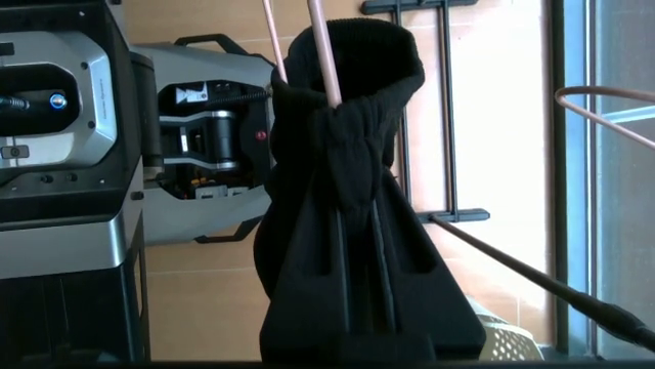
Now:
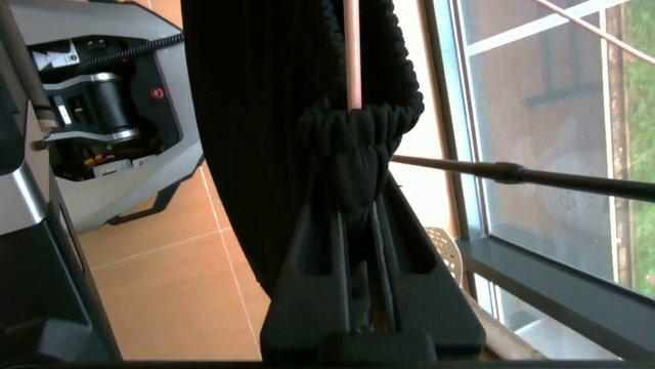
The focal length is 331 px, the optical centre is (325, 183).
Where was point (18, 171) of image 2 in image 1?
[114, 220]
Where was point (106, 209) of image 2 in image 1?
[197, 228]
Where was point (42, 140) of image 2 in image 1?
[140, 191]
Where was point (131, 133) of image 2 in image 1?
[232, 165]
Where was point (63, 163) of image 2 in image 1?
[176, 180]
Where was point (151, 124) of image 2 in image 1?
[249, 160]
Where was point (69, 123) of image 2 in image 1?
[185, 150]
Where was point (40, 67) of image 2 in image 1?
[177, 102]
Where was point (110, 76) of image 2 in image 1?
[227, 114]
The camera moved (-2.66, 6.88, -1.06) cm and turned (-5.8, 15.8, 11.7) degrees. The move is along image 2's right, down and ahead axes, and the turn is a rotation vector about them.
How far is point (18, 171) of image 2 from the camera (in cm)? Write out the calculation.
Same point in image 1: (114, 220)
Lens distortion: small
Without the rotation = (114, 220) rotated by (5.8, -15.8, -11.7) degrees = (-28, 254)
Parallax in y = 254 − 171 = 83 px
Pixels from centre = 254 − 183 = 71 px
Depth = (focal length × move down − pixels from centre × move ahead) ÷ parallax = (331 × 6.88 − 71 × (-1.06)) ÷ 83 = (2277.28 − (-75.26)) ÷ 83 = 2352.54 ÷ 83 = 28.3 cm
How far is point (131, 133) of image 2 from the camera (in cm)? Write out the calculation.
Same point in image 1: (232, 165)
Lens distortion: small
Without the rotation = (232, 165) rotated by (5.8, -15.8, -11.7) degrees = (116, 159)
Parallax in y = 159 − 133 = 26 px
Pixels from centre = 159 − 183 = -24 px
Depth = (focal length × move down − pixels from centre × move ahead) ÷ parallax = (331 × 6.88 − (-24) × (-1.06)) ÷ 26 = (2277.28 − 25.44) ÷ 26 = 2251.84 ÷ 26 = 86.6 cm
